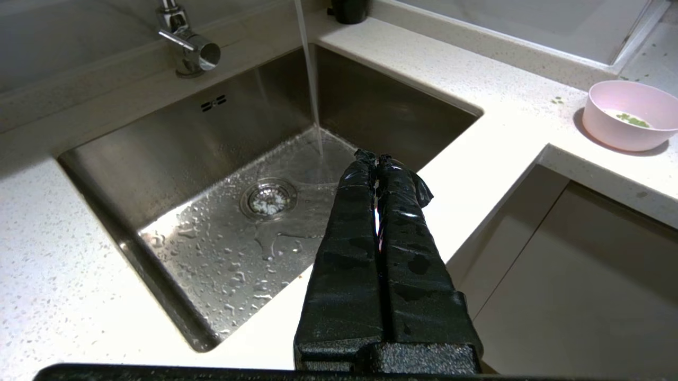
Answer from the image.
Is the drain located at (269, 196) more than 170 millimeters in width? no
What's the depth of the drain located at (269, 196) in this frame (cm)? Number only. 70.2
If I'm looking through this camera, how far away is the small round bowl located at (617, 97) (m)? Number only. 0.512
